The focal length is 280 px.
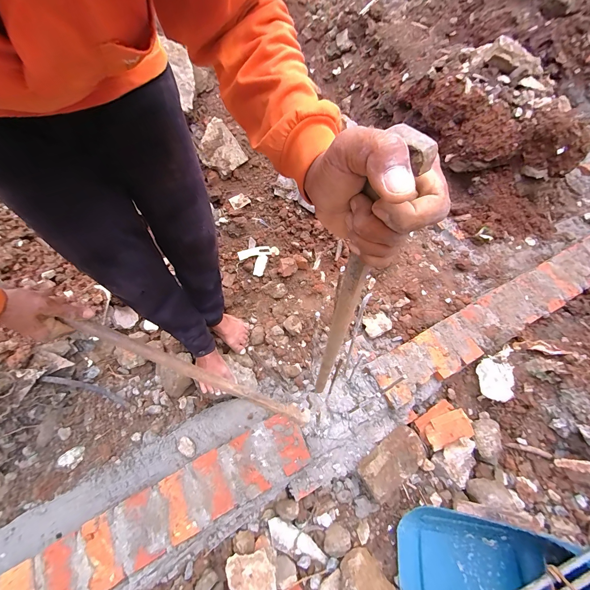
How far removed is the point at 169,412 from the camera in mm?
940

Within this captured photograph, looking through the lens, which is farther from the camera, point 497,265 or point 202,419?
point 497,265

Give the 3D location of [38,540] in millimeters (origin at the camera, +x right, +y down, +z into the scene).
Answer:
(-695, 664, 754)

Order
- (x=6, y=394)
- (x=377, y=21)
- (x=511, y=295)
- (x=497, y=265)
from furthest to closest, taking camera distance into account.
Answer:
(x=377, y=21) > (x=497, y=265) > (x=511, y=295) > (x=6, y=394)

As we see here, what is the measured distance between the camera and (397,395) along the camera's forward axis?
0.849 m

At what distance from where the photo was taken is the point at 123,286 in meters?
0.554

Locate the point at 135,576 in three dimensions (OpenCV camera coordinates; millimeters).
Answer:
(-384, 675, 669)

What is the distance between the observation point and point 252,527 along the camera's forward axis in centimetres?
76.9

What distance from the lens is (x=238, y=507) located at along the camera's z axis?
0.753 metres

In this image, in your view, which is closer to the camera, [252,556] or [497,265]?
[252,556]

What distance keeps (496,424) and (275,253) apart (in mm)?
906

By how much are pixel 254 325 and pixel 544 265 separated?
1.151 m

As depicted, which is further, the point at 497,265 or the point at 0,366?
the point at 497,265

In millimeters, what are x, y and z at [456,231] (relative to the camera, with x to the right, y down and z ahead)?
(738, -290, 1273)

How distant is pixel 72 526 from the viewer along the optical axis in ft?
2.520

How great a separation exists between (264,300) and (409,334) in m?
0.556

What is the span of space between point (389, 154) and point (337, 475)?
905mm

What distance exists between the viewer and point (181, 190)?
0.508 metres

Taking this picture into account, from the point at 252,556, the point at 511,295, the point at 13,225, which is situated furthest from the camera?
the point at 511,295

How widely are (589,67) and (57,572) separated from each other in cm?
306.7

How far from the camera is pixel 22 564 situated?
672 millimetres

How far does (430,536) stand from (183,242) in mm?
955

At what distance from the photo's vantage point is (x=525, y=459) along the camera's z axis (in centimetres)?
82.9
